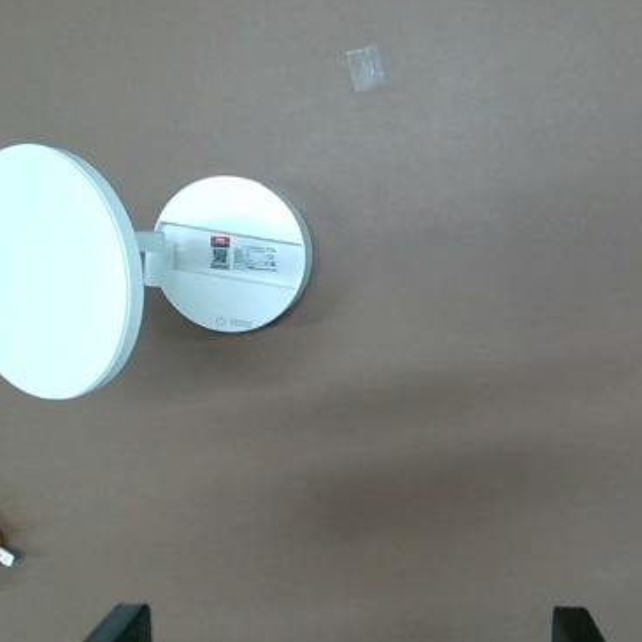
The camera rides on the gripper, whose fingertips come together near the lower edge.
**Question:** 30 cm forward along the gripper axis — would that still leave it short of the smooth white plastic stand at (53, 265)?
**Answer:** no

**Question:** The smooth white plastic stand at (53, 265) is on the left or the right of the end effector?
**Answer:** That's left.

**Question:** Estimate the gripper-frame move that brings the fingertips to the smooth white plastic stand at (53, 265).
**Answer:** Move 14.6 cm left, 9.5 cm up and 15.1 cm forward.

